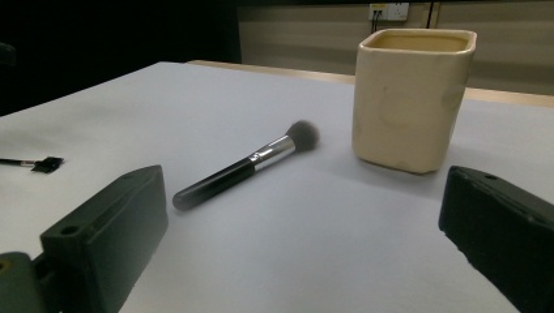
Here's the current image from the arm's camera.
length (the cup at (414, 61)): 13 cm
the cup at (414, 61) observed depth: 20 cm
